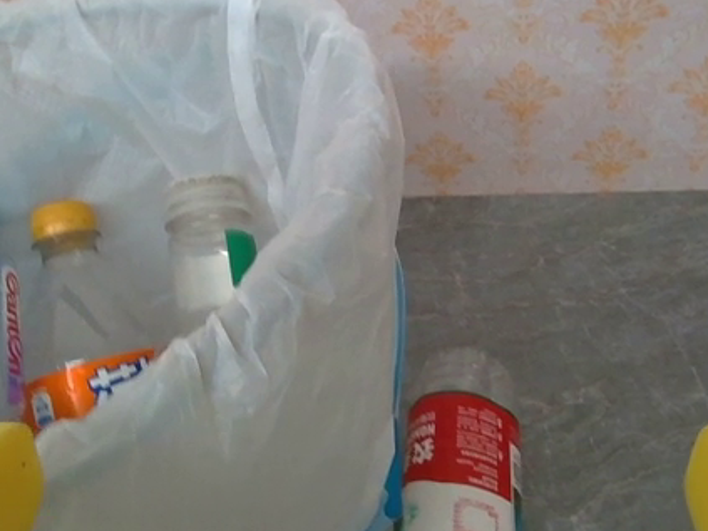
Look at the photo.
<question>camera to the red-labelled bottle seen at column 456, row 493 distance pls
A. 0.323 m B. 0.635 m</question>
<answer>A</answer>
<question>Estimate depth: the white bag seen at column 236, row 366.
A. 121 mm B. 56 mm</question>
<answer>A</answer>
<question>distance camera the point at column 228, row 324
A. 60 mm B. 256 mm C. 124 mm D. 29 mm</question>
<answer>C</answer>
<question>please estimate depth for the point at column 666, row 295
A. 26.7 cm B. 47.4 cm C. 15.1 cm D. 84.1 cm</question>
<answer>B</answer>
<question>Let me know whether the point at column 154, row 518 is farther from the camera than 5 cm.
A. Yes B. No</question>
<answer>A</answer>
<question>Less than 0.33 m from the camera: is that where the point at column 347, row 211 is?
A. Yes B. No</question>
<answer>A</answer>
